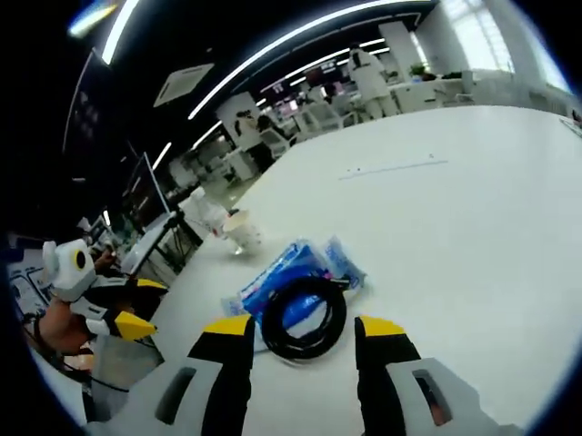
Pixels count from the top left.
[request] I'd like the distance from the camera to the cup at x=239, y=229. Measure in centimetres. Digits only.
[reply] 35.5
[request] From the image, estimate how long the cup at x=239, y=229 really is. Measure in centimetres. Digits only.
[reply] 9.4
